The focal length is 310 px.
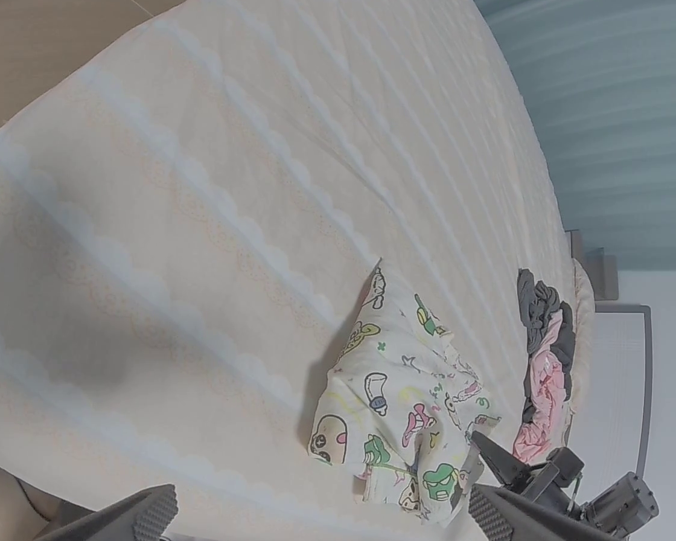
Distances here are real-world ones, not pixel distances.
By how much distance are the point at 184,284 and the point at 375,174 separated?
23.3 cm

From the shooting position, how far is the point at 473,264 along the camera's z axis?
19.26 inches

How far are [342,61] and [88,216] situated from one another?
1.002 ft

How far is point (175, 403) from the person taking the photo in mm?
162

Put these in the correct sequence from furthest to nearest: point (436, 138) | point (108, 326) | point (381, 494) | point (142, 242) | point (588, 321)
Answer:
point (588, 321)
point (436, 138)
point (381, 494)
point (142, 242)
point (108, 326)

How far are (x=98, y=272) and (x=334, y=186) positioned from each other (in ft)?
0.677

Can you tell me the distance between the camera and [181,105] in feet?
0.650

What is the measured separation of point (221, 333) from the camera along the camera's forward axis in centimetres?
19.3

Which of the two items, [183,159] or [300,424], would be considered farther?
[300,424]

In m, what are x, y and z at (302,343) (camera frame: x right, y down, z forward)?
(-0.028, 0.056, 0.239)

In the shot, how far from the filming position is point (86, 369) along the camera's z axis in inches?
5.21

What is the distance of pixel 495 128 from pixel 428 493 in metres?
0.760

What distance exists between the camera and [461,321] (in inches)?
17.36

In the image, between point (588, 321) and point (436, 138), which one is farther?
point (588, 321)

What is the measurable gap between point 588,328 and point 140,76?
1.861 metres

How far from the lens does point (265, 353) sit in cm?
21.4

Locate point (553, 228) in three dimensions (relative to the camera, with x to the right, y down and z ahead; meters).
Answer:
(0.855, -0.200, 1.134)

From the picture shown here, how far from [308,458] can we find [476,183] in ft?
1.704

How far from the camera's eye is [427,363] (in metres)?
0.283

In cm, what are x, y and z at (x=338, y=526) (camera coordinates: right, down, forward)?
(0.3, 24.1, 23.4)

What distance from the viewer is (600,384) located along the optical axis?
1.380 meters

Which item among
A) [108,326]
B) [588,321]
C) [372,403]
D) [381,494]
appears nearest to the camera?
[108,326]

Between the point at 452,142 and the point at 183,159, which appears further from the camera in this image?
the point at 452,142
